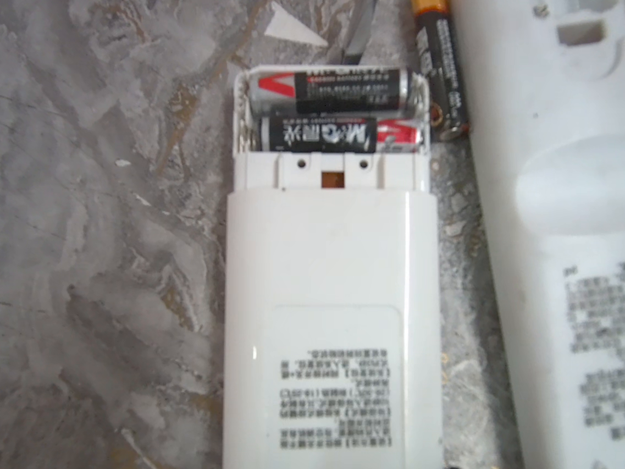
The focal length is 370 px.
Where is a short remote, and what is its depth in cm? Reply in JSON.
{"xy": [330, 313], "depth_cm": 8.7}
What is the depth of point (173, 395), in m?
0.10
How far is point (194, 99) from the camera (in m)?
0.11
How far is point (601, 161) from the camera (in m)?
0.09
